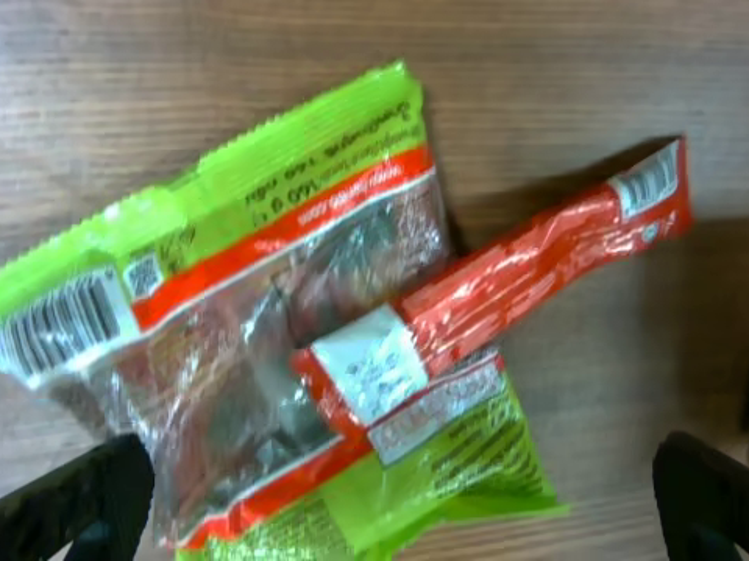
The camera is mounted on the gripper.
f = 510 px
How far is the barcode label at 645,186 from my fingertips? (in cm)

about 12.0 cm

Quick one: is the red stick sachet at 367,365 leftward of the tool tip?

yep

Still short of the red stick sachet at 367,365 after the jaws advance 2.5 cm straight ahead?

yep

